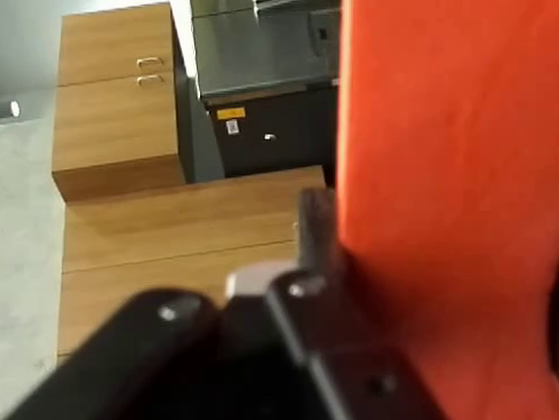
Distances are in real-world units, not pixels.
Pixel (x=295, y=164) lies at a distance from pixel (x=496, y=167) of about ten feet.
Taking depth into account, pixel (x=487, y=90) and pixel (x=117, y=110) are ten feet apart.
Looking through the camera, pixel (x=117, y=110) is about ten feet away.
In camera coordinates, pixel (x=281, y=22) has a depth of nine feet.
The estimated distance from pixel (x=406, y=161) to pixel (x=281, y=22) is nine feet.
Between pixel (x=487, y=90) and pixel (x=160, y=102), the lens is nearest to pixel (x=487, y=90).
